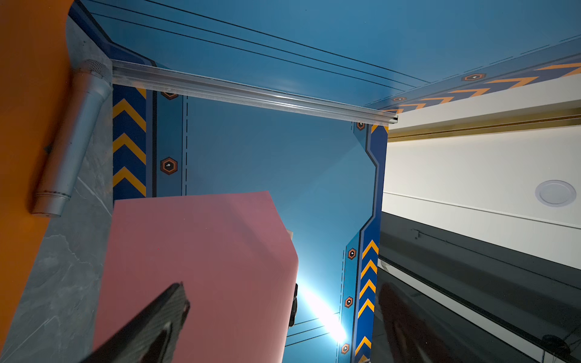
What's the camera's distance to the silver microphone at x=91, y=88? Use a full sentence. By my estimate, the silver microphone is 310 mm from the camera.
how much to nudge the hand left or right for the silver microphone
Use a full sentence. The side-to-side move that centers the gripper on the silver microphone is 293 mm to the left.
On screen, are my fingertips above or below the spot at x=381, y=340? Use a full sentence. The fingertips appear above the spot at x=381, y=340 in the camera image.
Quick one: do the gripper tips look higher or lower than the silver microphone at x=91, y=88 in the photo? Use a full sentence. In the photo, the gripper tips appear lower than the silver microphone at x=91, y=88.
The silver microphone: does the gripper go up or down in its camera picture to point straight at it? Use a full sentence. Aiming the end effector at the silver microphone requires, in the camera image, a move up.
